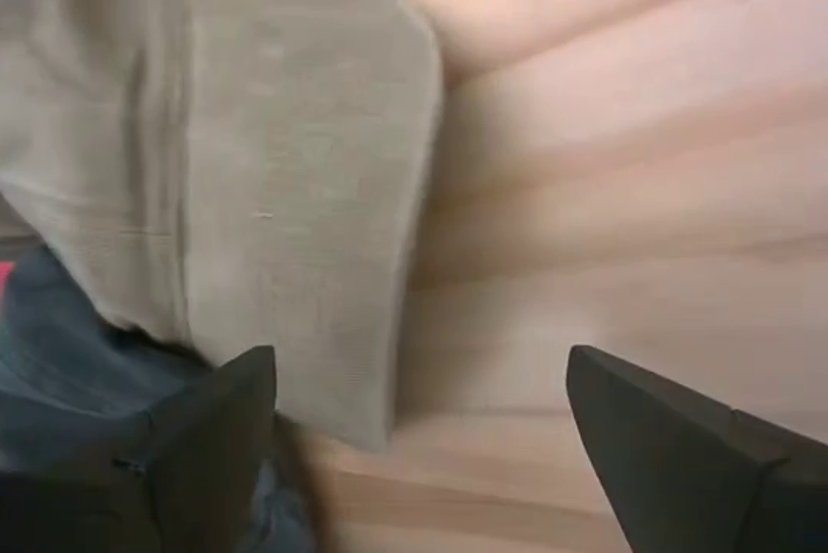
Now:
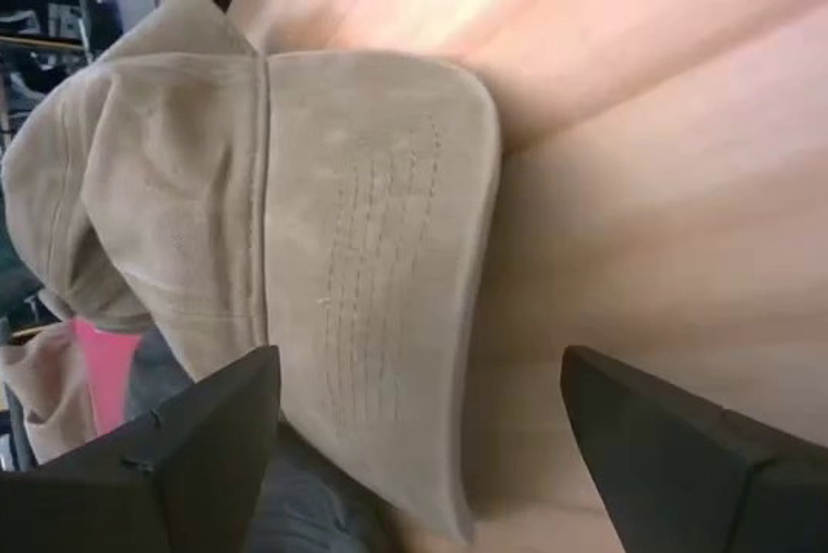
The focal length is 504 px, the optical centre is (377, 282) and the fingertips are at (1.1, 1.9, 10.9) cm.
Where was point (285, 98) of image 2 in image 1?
[208, 8]
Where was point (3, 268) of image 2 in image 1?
out of view
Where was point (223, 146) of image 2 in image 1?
[135, 49]
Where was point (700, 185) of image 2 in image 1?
[608, 127]
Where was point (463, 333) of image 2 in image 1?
[406, 253]
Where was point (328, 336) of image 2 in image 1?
[264, 252]
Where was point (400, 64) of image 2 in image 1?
out of view
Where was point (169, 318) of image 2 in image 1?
[66, 232]
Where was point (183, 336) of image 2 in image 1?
[83, 253]
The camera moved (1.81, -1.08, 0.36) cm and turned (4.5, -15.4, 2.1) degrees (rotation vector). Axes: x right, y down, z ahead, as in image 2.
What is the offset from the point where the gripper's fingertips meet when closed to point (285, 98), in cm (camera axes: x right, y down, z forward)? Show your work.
In image 1: (208, 8)
Lens distortion: small
Corrected for the turn = (208, 8) rotated by (-4.5, 15.4, -2.1) degrees = (345, 73)
Shift in x = 345 − 285 = 60 px
Pixels from centre = 345 − 377 = -32 px
Depth = (focal length × move right − pixels from centre × move ahead) / shift = (504 × 1.81 − (-32) × 0.36) / 60 = (912.24 − (-11.52)) / 60 = 923.76 / 60 = 15.4 cm
Right of the camera = (x − centre x) × depth / focal length = (285 − 377) × 15.4 / 504 = -2.8 cm
Down from the camera = (y − centre y) × depth / focal length = (98 − 282) × 15.4 / 504 = -5.6 cm
Offset = (right, down, depth) − fingertips = (-2.8, -5.6, 15.4) − (1.1, 1.9, 10.9) = (-3.9, -7.5, 4.5) cm
Between the fingers? no
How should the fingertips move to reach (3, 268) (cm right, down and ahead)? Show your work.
In image 1: out of view, so can't triangulate
Depth by eye ≈ 21.1 cm
Right of the camera = (x − centre x) × depth / focal length = (3 − 377) × 21.1 / 504 = -15.7 cm
Down from the camera = (y − centre y) × depth / focal length = (268 − 282) × 21.1 / 504 = -0.6 cm
Offset = (right, down, depth) − fingertips = (-15.7, -0.6, 21.1) − (1.1, 1.9, 10.9) = (-16.8, -2.5, 10.2) cm
Between the fingers? no
